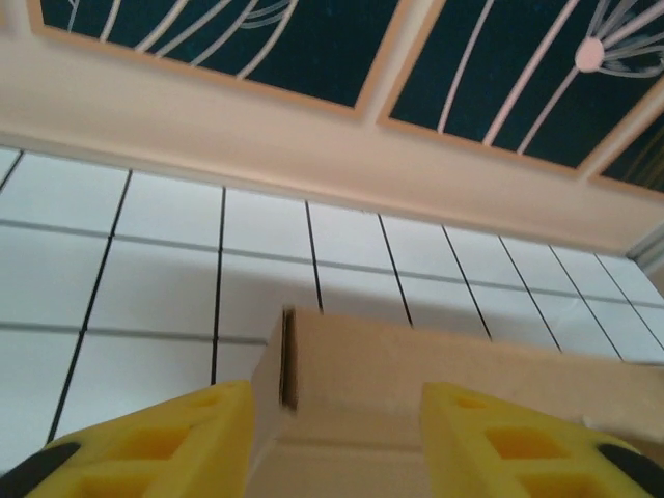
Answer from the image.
Is the separation between point [619, 115] and the camera under 40 centimetres? True or false?

False.

Quick one: depth of point [388, 138]?

Around 50.4 centimetres.

Depth of point [364, 153] from the viewer?

Around 51.5 centimetres.

distance from camera to point [200, 228]?

Around 42.1 centimetres.

Where along the depth axis is point [572, 269], counting from the camera?

Around 61.9 centimetres.

whats closer to the camera point [75, 238] or point [307, 67]

Point [75, 238].

